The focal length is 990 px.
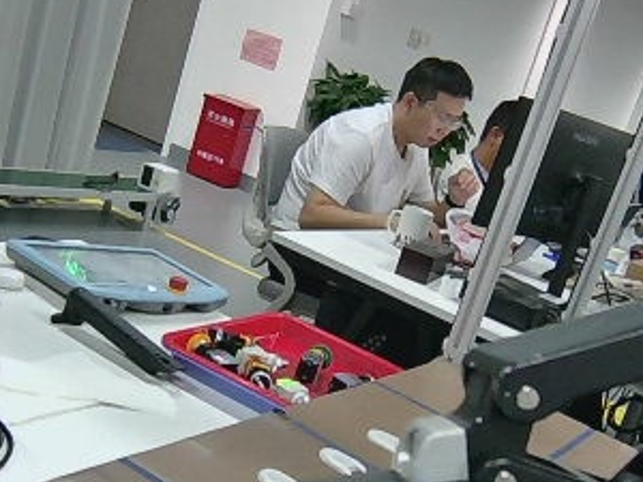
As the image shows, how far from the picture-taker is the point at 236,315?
61.16 inches

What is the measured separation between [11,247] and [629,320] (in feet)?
4.509

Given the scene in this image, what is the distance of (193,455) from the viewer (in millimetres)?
909

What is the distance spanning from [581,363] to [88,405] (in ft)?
3.176

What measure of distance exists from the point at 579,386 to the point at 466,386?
2.5cm

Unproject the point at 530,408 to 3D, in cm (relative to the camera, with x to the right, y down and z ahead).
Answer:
(4.5, 3.6, 21.3)

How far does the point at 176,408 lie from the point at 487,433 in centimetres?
100.9

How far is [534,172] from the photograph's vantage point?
134.2 cm

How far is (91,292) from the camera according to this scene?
1.366 m

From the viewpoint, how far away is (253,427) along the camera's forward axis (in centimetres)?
101.4

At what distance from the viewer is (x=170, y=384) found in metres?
1.246

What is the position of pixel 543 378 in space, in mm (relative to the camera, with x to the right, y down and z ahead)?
(48, 30, 214)

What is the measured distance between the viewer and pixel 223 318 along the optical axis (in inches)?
59.18

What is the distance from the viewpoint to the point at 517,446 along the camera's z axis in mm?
216

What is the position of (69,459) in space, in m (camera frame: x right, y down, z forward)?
(-0.253, 0.219, 0.987)

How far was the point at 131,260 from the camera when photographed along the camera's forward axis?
1.593 meters
